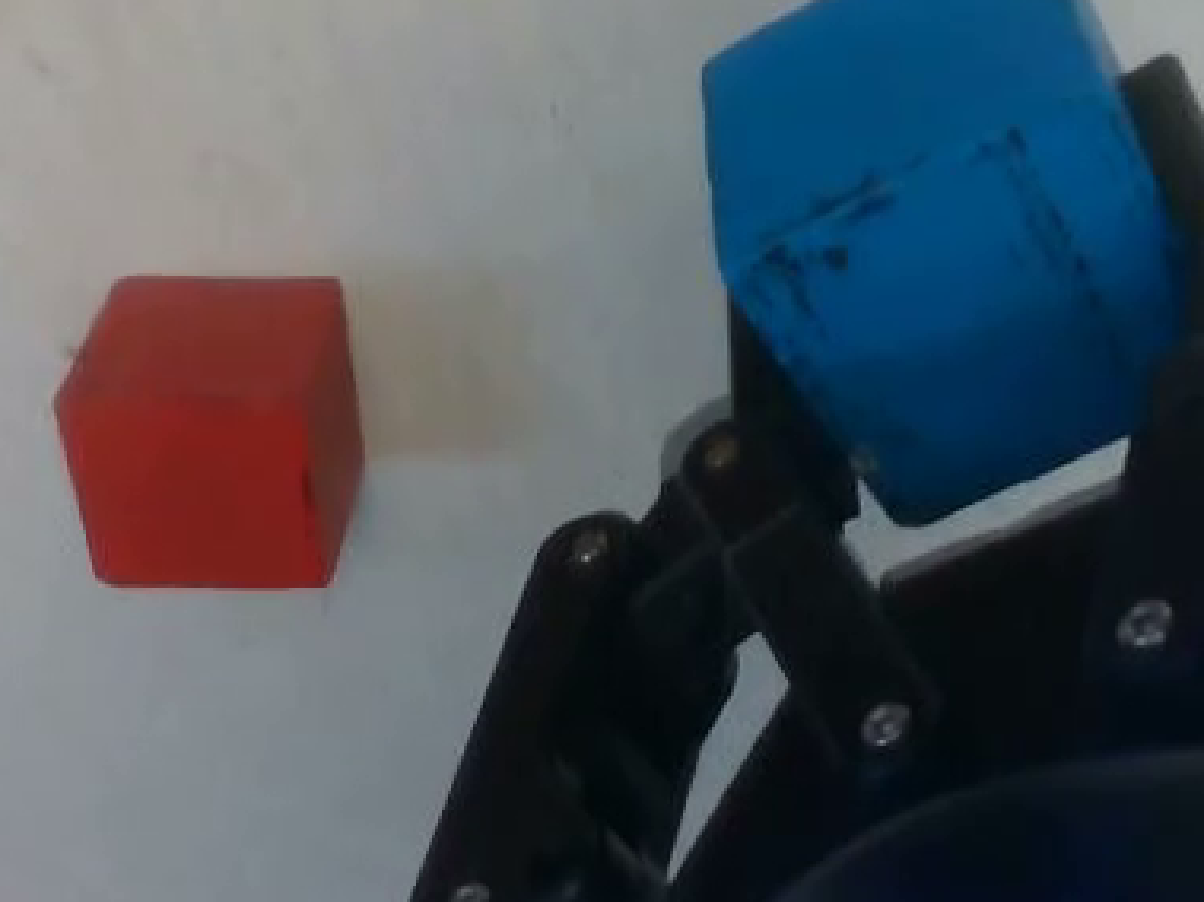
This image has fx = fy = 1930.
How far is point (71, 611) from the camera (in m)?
0.478
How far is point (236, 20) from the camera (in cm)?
38.5
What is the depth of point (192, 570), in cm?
40.6
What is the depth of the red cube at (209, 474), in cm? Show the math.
Actual size ≈ 6.5 cm
Edges: (209, 281), (209, 585)
Size in the image = 585 − 281 = 304 px
Depth = focal length × actual size / size in the image = 1930 × 6.5 / 304 = 41.3 cm
